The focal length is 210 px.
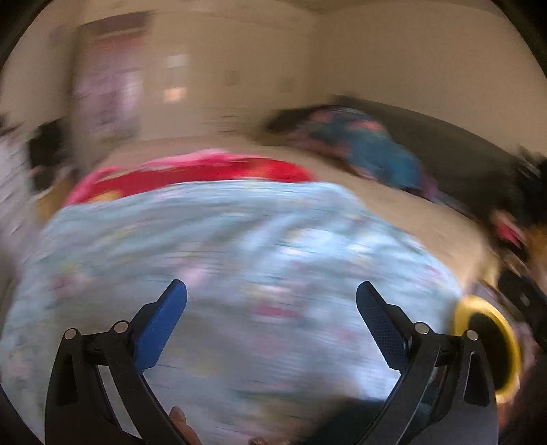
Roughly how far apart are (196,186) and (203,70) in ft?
7.836

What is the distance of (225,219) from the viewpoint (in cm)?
44.9

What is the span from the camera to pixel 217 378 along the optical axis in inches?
7.03

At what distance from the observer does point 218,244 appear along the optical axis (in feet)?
1.206

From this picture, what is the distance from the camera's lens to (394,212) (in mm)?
739

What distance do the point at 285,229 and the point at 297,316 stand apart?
0.713ft

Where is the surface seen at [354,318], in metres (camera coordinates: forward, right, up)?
(0.278, 0.124, -0.141)

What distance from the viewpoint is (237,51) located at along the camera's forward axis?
1.990 meters

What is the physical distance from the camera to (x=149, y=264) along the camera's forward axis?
298mm

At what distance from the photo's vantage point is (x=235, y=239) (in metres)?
0.370

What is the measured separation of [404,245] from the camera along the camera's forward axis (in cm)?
45.4

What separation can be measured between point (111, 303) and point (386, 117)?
2.220 meters

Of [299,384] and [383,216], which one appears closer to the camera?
[299,384]

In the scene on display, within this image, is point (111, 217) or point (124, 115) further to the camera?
point (124, 115)

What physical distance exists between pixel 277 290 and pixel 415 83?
90.51 inches

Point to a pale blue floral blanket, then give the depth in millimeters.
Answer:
(239,257), 337 millimeters

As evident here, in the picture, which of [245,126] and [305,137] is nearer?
[305,137]

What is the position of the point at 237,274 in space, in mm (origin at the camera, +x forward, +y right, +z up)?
(310, -52, -75)
